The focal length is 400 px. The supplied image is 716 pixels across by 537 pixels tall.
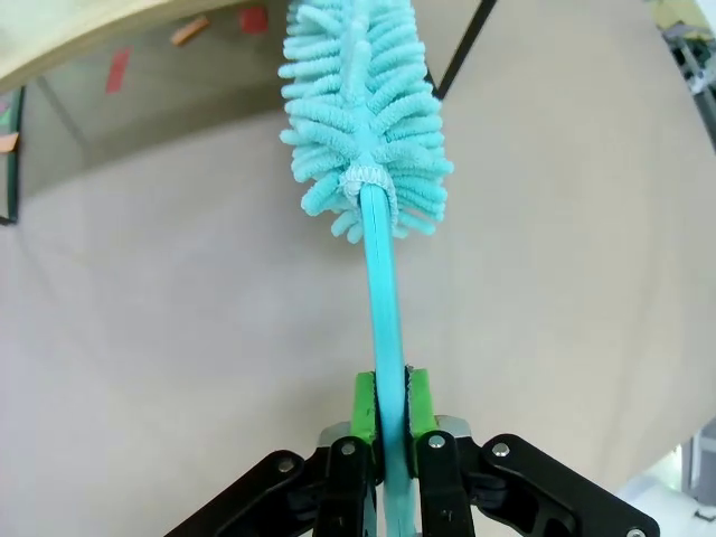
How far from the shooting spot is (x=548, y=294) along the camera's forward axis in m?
0.323

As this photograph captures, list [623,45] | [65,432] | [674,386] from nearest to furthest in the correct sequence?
1. [65,432]
2. [674,386]
3. [623,45]

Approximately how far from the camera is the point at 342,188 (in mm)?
147

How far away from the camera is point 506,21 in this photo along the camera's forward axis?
34.7 cm

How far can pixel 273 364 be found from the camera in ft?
0.943

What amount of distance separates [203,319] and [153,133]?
0.527 ft

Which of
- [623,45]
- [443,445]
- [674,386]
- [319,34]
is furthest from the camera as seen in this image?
[623,45]

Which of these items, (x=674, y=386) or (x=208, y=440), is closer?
(x=208, y=440)

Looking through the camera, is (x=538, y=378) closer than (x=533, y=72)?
Yes

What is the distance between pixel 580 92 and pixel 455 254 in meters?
0.239

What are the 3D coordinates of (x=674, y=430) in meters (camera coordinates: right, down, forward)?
(0.340, 0.160, 0.335)

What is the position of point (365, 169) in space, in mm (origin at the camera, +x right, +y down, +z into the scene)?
(0, -41, 139)

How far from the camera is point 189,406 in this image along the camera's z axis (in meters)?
0.275

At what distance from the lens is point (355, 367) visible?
11.63 inches

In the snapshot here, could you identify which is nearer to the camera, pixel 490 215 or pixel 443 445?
pixel 443 445

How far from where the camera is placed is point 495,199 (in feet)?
1.062

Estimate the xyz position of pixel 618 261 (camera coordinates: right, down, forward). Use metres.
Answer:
(0.243, -0.024, 0.339)

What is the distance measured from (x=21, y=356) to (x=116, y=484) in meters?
0.138

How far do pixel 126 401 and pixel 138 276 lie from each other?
97 mm

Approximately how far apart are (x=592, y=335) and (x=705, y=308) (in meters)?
0.196

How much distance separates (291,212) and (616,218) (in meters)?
0.307

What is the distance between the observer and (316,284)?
29.7 centimetres

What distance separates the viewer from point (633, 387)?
33.0 centimetres
